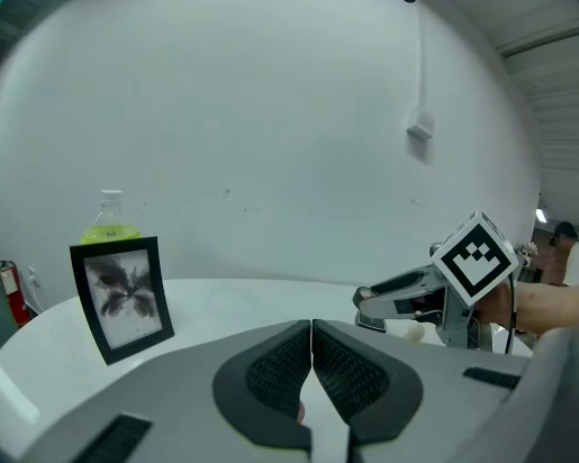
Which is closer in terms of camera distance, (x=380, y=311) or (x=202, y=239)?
(x=380, y=311)

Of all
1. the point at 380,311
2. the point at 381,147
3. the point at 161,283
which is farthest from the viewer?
the point at 381,147

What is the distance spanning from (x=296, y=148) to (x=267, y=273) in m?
0.36

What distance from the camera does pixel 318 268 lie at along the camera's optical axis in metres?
0.51

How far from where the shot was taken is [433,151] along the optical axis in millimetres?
460

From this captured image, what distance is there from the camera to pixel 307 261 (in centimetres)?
50.1

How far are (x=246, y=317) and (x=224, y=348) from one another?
271 millimetres

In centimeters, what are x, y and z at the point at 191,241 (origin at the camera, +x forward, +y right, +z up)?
(46.2, -28.1, -2.6)

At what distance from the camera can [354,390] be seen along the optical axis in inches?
2.32

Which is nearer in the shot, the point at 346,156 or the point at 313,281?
the point at 346,156

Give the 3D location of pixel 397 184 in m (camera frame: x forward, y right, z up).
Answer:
(0.476, 0.346, 0.156)

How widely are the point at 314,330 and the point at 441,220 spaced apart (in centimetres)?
72.6

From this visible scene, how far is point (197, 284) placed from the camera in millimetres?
380

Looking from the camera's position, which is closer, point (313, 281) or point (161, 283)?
point (161, 283)

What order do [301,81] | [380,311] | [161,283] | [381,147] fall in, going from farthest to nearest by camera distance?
1. [381,147]
2. [301,81]
3. [161,283]
4. [380,311]

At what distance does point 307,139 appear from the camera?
17.12 inches

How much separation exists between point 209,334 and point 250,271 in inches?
9.82

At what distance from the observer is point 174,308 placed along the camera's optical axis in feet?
0.93

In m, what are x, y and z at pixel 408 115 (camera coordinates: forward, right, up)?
(0.425, 0.386, 0.399)

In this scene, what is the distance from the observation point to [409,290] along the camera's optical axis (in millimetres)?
166

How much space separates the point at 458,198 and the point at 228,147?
868 millimetres

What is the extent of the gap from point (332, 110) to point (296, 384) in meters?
0.57

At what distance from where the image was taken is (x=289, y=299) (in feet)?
1.30
